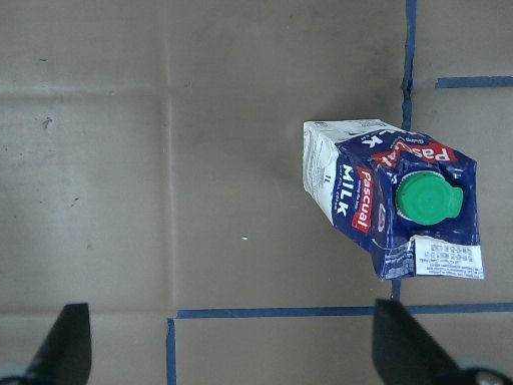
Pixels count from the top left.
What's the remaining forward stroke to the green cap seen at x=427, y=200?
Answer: The green cap seen at x=427, y=200 is 117 mm ahead.
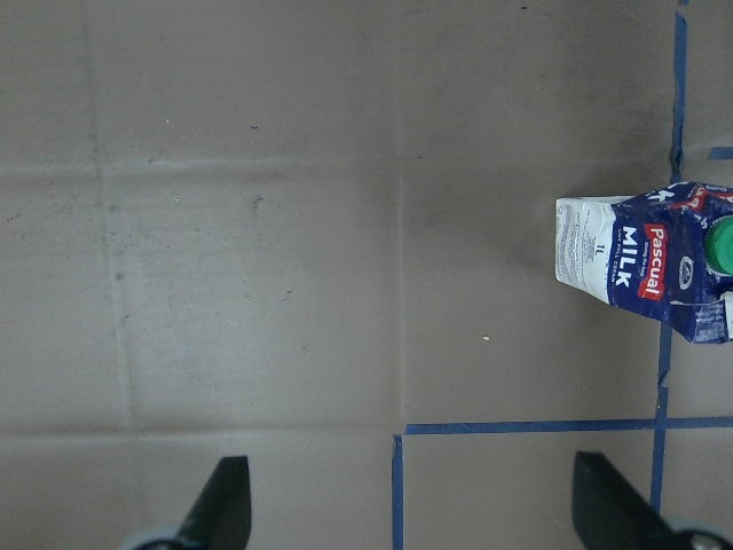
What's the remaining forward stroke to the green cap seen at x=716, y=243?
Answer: The green cap seen at x=716, y=243 is 113 mm ahead.
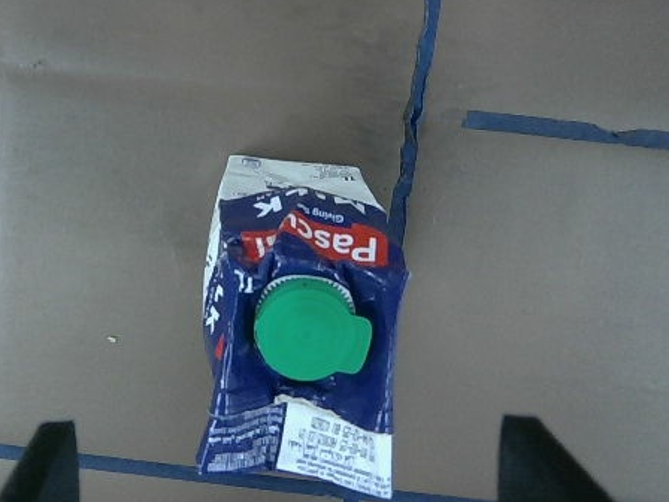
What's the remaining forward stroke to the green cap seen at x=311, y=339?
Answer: The green cap seen at x=311, y=339 is 52 mm ahead.
